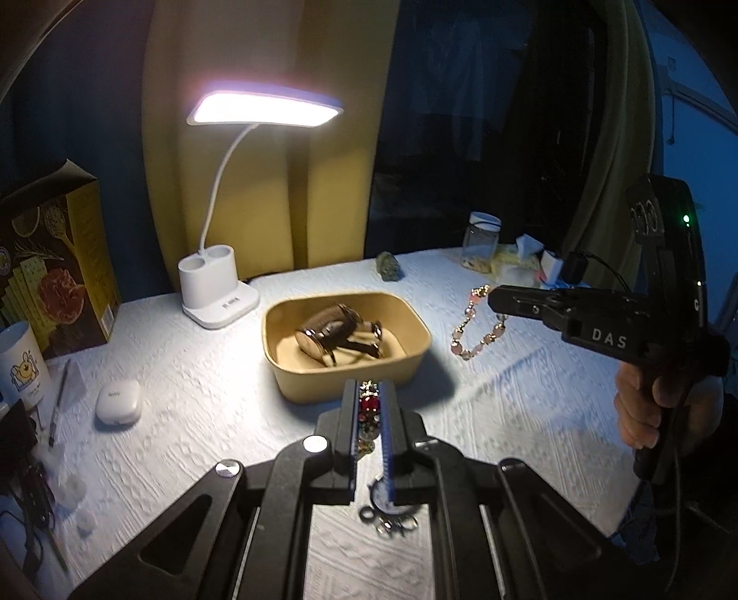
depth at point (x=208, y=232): 14.6 in.
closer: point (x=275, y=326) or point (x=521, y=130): Point (x=275, y=326).
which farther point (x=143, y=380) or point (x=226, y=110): Point (x=143, y=380).
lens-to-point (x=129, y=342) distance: 11.3 in.
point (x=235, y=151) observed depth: 12.6 in.
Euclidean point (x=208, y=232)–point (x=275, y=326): 8.0 in.
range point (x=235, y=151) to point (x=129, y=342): 11.9 in.
